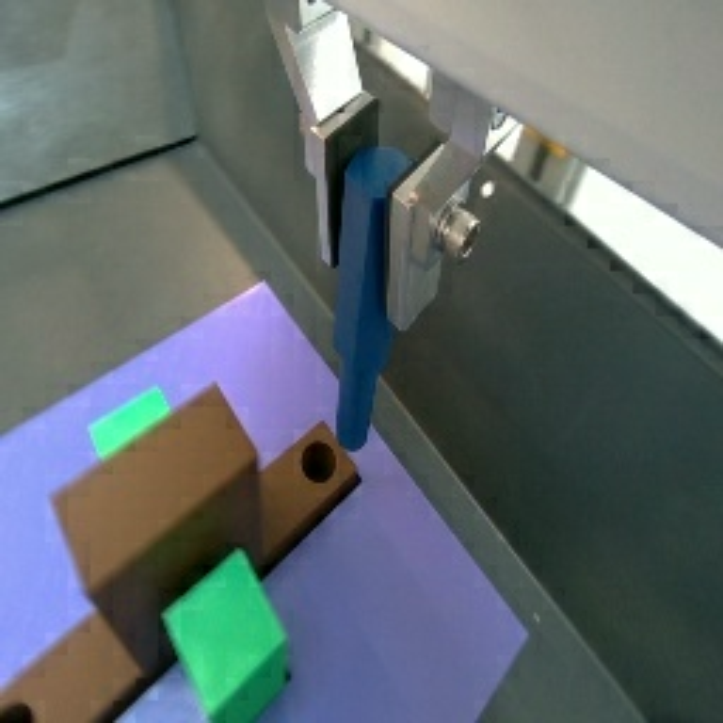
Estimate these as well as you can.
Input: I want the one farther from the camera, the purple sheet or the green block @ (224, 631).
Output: the purple sheet
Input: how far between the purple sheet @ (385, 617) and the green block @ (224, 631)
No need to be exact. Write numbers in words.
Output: nine centimetres
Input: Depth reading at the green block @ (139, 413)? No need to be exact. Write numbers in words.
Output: nineteen centimetres
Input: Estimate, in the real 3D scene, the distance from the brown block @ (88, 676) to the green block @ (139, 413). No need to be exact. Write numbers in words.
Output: eight centimetres
